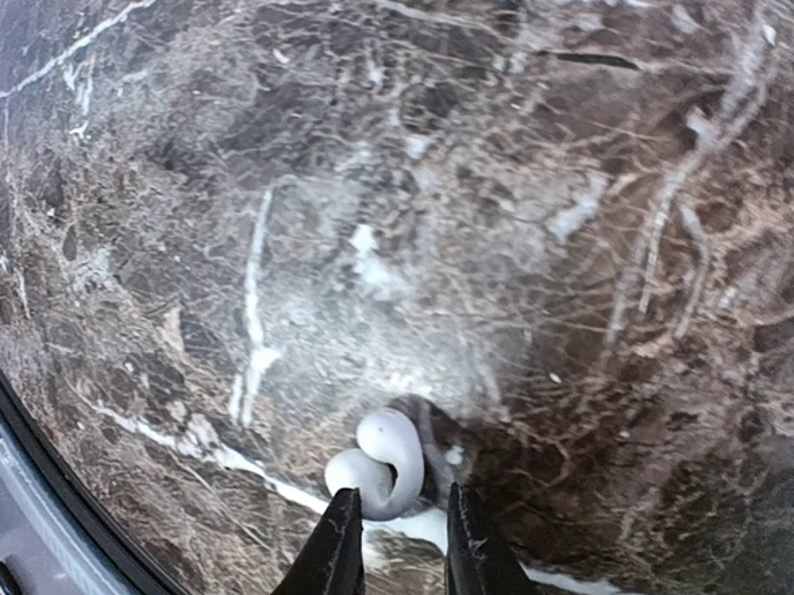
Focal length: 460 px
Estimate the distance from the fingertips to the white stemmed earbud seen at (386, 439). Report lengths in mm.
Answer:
16 mm
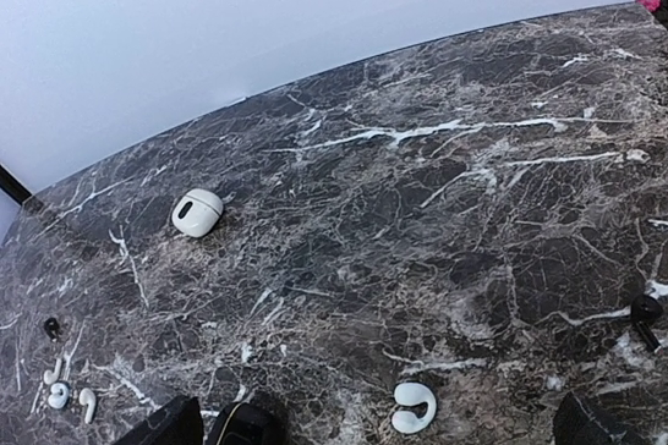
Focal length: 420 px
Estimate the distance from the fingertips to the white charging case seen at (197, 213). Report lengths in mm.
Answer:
305 mm
